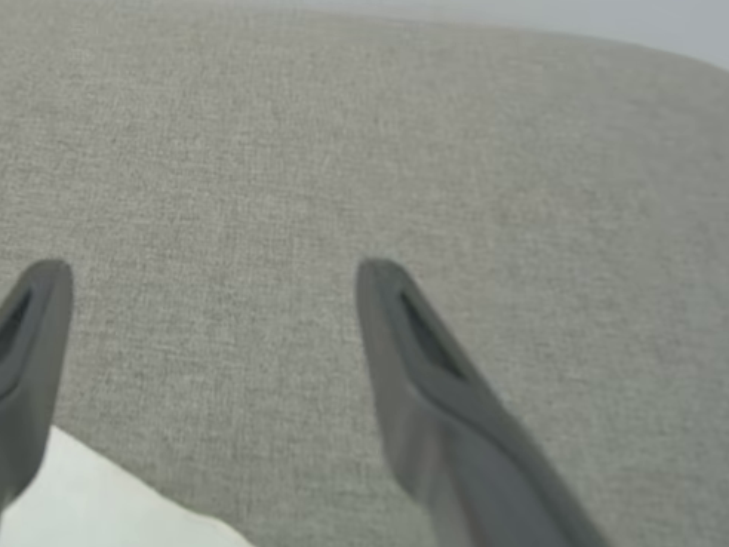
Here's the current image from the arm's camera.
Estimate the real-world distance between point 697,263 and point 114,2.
268 millimetres
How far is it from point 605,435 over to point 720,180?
141 millimetres
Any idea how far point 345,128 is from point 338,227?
55 millimetres
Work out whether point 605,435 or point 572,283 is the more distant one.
point 572,283
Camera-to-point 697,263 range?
275 millimetres
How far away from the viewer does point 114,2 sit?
327 millimetres
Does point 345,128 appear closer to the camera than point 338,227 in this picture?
no
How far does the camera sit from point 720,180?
311 millimetres
